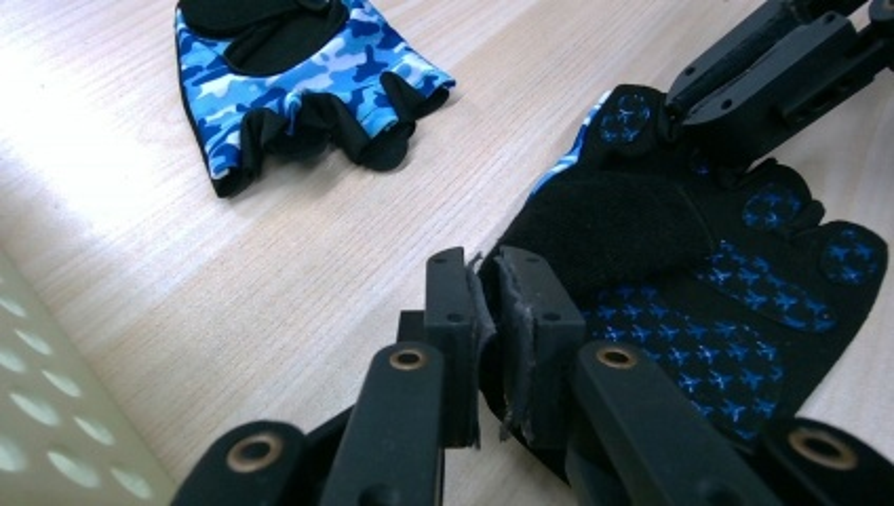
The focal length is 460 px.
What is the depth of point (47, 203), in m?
0.16
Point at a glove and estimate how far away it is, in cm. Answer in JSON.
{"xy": [302, 74], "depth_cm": 16.6}
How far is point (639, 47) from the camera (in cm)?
18.4
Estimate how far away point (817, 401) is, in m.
0.10
